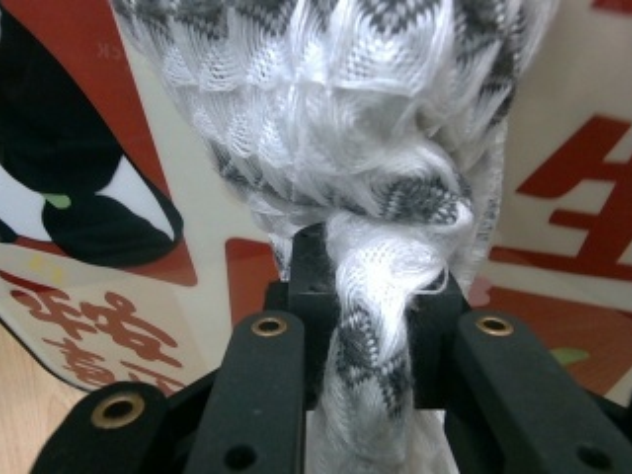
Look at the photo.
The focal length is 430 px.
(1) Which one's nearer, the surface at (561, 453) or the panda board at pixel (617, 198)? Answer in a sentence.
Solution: Depth-wise, of the surface at (561, 453) and the panda board at pixel (617, 198), the nearer is the surface at (561, 453).
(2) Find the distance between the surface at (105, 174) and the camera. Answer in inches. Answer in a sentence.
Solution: Seen from the camera, the surface at (105, 174) lies at a depth of 5.2 inches.
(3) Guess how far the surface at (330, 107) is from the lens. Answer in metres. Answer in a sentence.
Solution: The estimated depth of the surface at (330, 107) from the camera is 0.065 metres.
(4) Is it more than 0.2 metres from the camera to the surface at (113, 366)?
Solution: yes
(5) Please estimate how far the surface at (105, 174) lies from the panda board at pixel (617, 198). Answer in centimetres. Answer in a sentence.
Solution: The 3D distance between the surface at (105, 174) and the panda board at pixel (617, 198) comes to 13.6 centimetres.
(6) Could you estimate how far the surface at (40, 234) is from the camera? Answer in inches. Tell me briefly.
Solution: The depth of the surface at (40, 234) is 6.7 inches.
